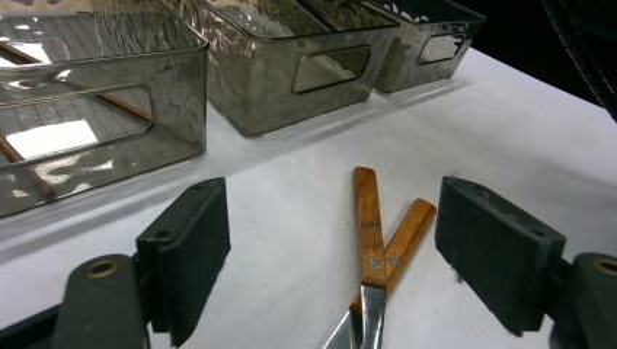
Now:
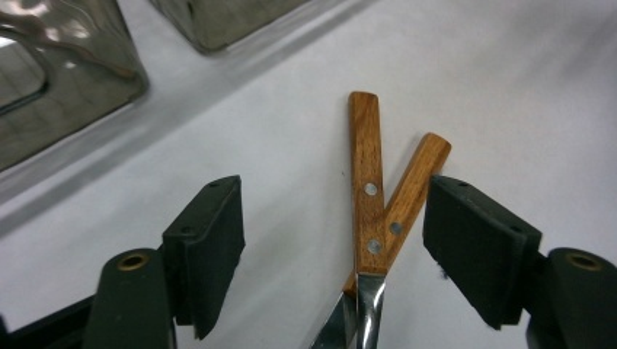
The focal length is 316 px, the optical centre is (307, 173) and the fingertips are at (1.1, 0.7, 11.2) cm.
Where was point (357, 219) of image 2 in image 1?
[361, 245]
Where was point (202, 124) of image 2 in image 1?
[240, 178]
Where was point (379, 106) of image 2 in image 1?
[376, 176]
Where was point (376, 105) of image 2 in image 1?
[373, 176]
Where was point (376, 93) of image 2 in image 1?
[373, 169]
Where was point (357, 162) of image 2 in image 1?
[359, 209]
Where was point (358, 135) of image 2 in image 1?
[360, 192]
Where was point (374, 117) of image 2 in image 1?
[373, 182]
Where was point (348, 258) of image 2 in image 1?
[354, 283]
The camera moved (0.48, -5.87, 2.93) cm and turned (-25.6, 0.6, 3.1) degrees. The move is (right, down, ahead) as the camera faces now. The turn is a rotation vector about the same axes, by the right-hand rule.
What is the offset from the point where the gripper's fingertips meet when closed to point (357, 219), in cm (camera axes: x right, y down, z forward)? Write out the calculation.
Same point in image 1: (361, 245)
Lens distortion: small
With the camera's turn undone = (361, 245) rotated by (25.6, -0.6, -3.1) degrees = (358, 98)
Shift in y = 98 - 219 = -121 px
Pixels from centre = 98 - 173 = -75 px
Depth = (focal length · move down - pixels from centre · move ahead) / shift = (316 · (-5.87) - (-75) · 2.93) / (-121) = (-1854.92 - (-219.75)) / (-121) = -1635.17 / (-121) = 13.5 cm
Right of the camera = (x - centre x) · depth / focal length = (357 - 307) · 13.5 / 316 = 2.1 cm
Down from the camera = (y - centre y) · depth / focal length = (219 - 173) · 13.5 / 316 = 2.0 cm
From the fingertips = (right, down, depth) - fingertips = (2.1, 2.0, 13.5) - (1.1, 0.7, 11.2) = (1.0, 1.3, 2.3) cm
Between the fingers? no
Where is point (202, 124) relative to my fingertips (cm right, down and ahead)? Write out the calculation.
Same point in image 1: (240, 178)
Lens distortion: small
With the camera's turn undone = (240, 178) rotated by (25.6, -0.6, -3.1) degrees = (226, 32)
Shift in y = 32 - 124 = -92 px
Pixels from centre = 32 - 173 = -141 px
Depth = (focal length · move down - pixels from centre · move ahead) / shift = (316 · (-5.87) - (-141) · 2.93) / (-92) = (-1854.92 - (-413.13)) / (-92) = -1441.79 / (-92) = 15.7 cm
Right of the camera = (x - centre x) · depth / focal length = (202 - 307) · 15.7 / 316 = -5.2 cm
Down from the camera = (y - centre y) · depth / focal length = (124 - 173) · 15.7 / 316 = -2.4 cm
From the fingertips = (right, down, depth) - fingertips = (-5.2, -2.4, 15.7) - (1.1, 0.7, 11.2) = (-6.3, -3.1, 4.5) cm
Between the fingers? no
